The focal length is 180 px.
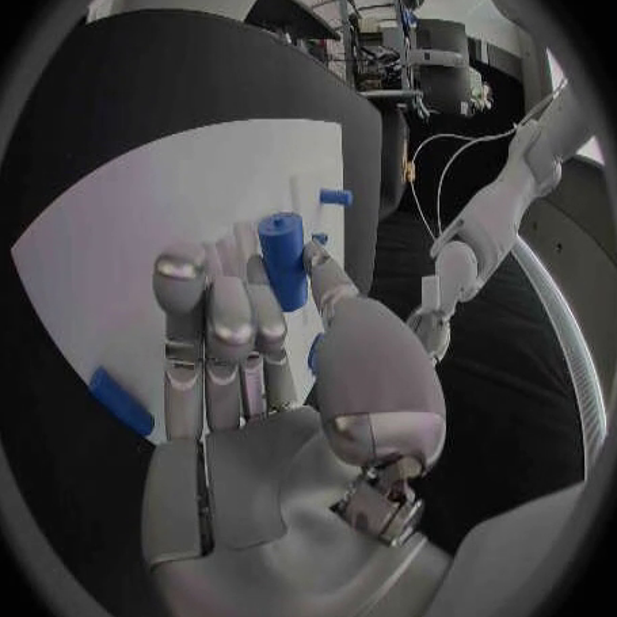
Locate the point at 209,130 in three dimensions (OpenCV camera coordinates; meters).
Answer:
(-0.072, -0.106, 0.098)

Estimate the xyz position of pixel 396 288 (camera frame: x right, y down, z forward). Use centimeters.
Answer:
(70.4, -12.7, 136.3)

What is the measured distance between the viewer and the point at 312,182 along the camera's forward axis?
0.213 meters

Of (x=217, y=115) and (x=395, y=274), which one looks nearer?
(x=217, y=115)

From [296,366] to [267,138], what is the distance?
252mm

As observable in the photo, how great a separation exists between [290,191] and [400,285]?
143.0cm

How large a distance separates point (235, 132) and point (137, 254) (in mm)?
107

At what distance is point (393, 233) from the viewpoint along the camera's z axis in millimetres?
2028

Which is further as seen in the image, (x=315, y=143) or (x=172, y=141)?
(x=315, y=143)

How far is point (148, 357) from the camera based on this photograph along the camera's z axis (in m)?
0.100

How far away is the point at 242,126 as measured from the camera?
11.8cm

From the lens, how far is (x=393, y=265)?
1.587 meters

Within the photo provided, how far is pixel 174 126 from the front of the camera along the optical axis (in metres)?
0.077

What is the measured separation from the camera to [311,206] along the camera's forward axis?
222 millimetres

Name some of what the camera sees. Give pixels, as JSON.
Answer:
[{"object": "blue cylinder", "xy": [284, 259]}]

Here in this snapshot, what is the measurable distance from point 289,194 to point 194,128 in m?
0.113

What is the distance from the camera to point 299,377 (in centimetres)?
30.5

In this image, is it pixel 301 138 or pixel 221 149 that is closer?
pixel 221 149
